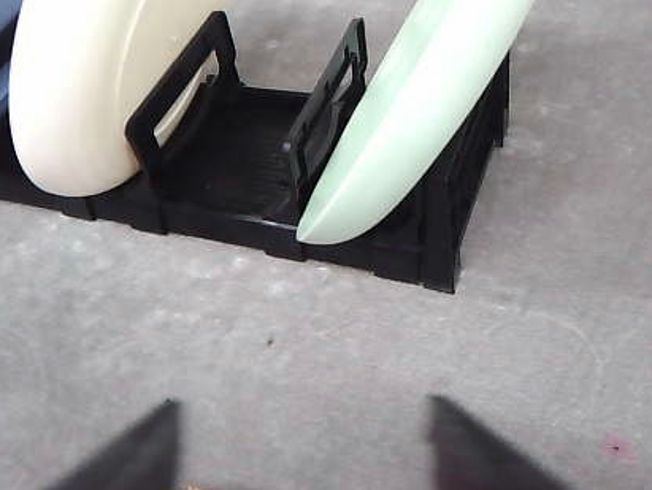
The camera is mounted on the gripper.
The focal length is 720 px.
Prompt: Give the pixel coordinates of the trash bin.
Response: Trash bin not found.

Prompt: Of the spot at 161,416 and the spot at 300,379, which sits deeper in the scene?
Response: The spot at 300,379.

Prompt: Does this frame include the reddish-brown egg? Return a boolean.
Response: False

Prompt: How far does the spot at 118,365 sit from the white plate located at 122,22? Round it. Say it as you would aloud.
Response: Seventeen centimetres.

Prompt: What is the depth value of the spot at 571,172? Round it. Say it as you would aloud.
Response: Thirty-nine centimetres.

